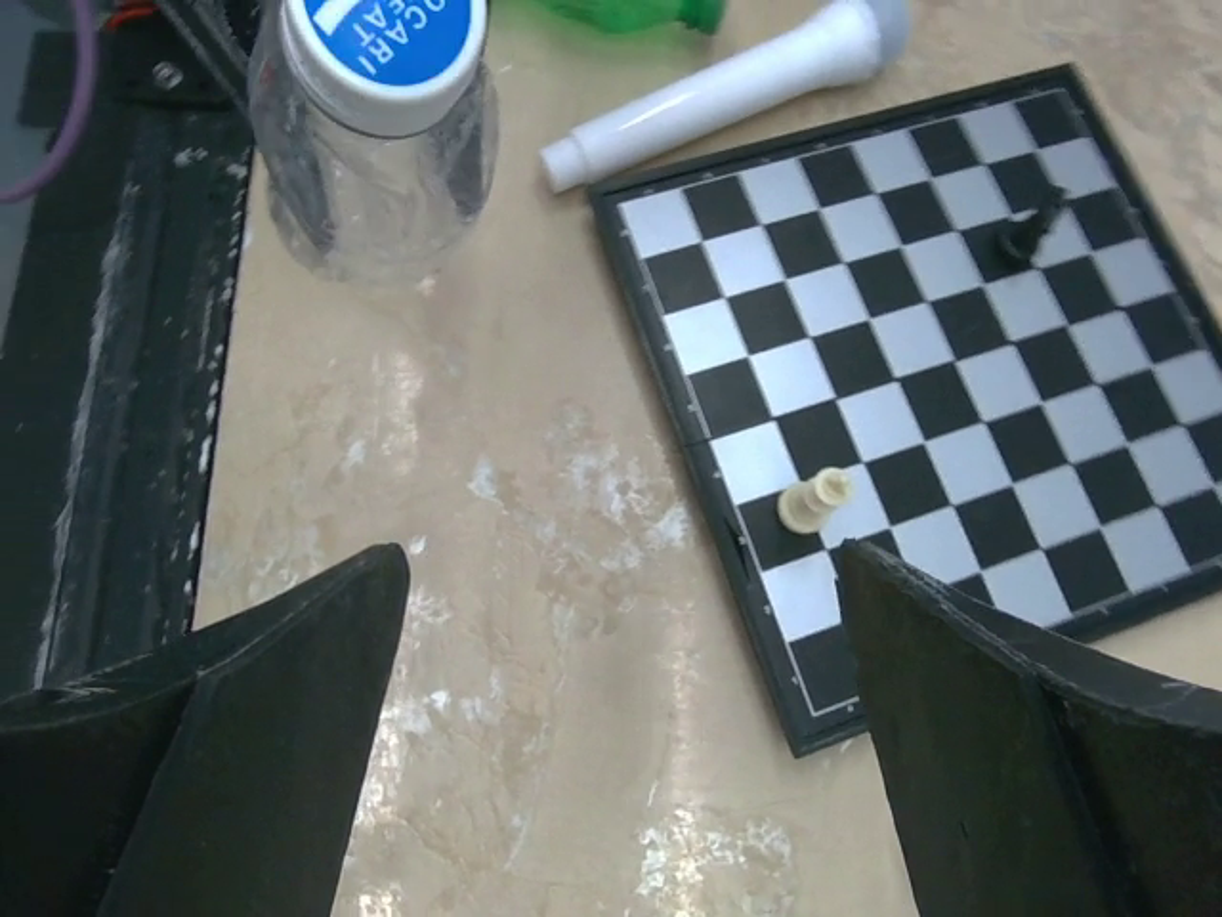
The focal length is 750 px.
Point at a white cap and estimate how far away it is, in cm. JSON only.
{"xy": [384, 65], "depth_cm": 11.4}
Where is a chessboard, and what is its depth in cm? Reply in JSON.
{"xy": [1020, 419], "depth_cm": 39.5}
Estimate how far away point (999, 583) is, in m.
0.373
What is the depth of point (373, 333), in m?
0.408
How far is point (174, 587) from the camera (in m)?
0.367
